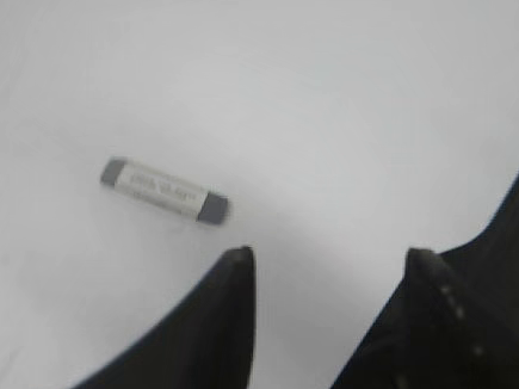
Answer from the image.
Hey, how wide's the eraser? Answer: roughly 17 millimeters
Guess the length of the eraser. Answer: roughly 66 millimeters
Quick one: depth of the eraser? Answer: roughly 297 millimeters
